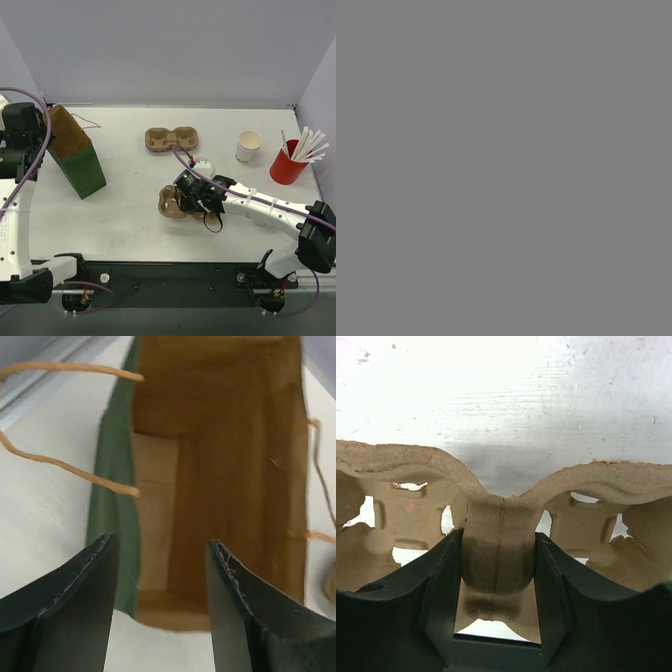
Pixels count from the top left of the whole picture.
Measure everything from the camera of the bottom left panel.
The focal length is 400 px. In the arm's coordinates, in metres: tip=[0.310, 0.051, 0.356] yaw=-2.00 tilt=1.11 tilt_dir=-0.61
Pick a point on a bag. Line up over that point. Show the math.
Bag: pixel (225, 426)
Going straight down, the gripper lands at: (74, 566)
Offset right in the image ≈ 0.124 m
Offset up in the image ≈ 0.136 m
Image right, in the arm's axes = (cos(yaw), sin(yaw)) = (cos(-2.00), sin(-2.00)) = (-0.416, -0.909)
Image up, in the arm's axes = (-sin(yaw), cos(yaw)) = (0.909, -0.416)
Move = offset right * image right + offset up * image up = 0.124 * (-0.416, -0.909) + 0.136 * (0.909, -0.416) = (0.072, -0.169) m
Goal = tip + move = (0.310, 0.051) + (0.072, -0.169) = (0.382, -0.118) m
Length of the move = sqrt(0.072^2 + (-0.169)^2) = 0.184 m
Lined up already (within 0.02 m)? 0.184 >= 0.02, so no
